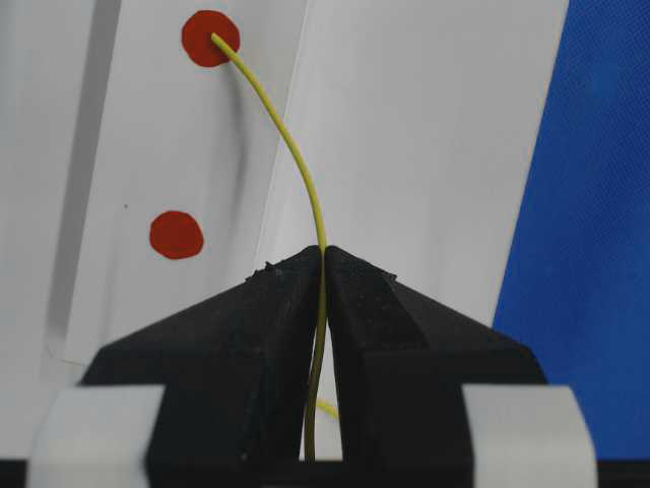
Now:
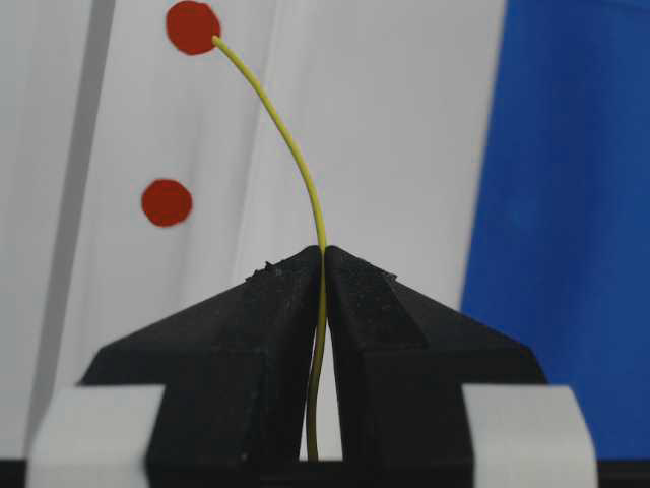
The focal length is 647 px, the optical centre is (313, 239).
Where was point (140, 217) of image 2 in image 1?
[180, 53]
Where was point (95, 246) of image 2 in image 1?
[129, 86]
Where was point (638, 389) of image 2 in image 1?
out of view
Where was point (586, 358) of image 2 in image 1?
out of view
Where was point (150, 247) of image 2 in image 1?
[191, 89]
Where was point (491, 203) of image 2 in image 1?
[566, 65]
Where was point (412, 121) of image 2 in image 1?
out of view
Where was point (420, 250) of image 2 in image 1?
[487, 113]
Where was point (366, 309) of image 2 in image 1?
on the gripper
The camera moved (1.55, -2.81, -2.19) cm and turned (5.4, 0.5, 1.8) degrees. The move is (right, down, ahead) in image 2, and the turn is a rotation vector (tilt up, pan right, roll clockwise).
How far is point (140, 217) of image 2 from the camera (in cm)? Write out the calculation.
Match in image 1: (180, 53)
Lens distortion: small
Corrected for the turn = (180, 53) rotated by (-5.4, -0.5, -1.8) degrees = (172, 121)
Shift in y = 121 - 217 = -96 px
Pixels from centre = 121 - 239 = -118 px
Depth = (focal length * move down - pixels from centre * move ahead) / shift = (647 * (-2.81) - (-118) * (-2.19)) / (-96) = (-1818.07 - 258.42) / (-96) = -2076.49 / (-96) = 21.6 cm
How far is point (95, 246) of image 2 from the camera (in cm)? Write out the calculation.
Match in image 1: (129, 86)
Lens distortion: small
Corrected for the turn = (129, 86) rotated by (-5.4, -0.5, -1.8) degrees = (122, 155)
Shift in y = 155 - 246 = -91 px
Pixels from centre = 155 - 239 = -84 px
Depth = (focal length * move down - pixels from centre * move ahead) / shift = (647 * (-2.81) - (-84) * (-2.19)) / (-91) = (-1818.07 - 183.96) / (-91) = -2002.03 / (-91) = 22.0 cm
